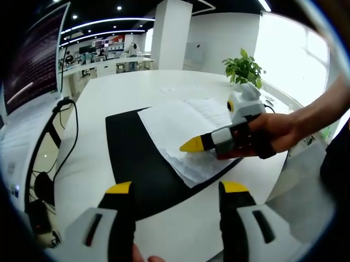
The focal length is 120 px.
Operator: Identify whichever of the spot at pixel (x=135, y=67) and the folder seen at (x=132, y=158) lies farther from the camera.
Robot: spot at pixel (x=135, y=67)
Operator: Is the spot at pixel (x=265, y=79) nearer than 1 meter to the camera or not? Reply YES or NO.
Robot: NO
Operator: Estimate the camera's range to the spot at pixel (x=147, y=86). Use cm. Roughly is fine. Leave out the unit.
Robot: 59
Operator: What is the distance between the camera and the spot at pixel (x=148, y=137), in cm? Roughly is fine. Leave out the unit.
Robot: 29
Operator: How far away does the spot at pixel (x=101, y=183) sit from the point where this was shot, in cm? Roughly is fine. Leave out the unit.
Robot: 17
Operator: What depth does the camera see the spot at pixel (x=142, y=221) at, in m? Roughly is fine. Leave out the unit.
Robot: 0.14
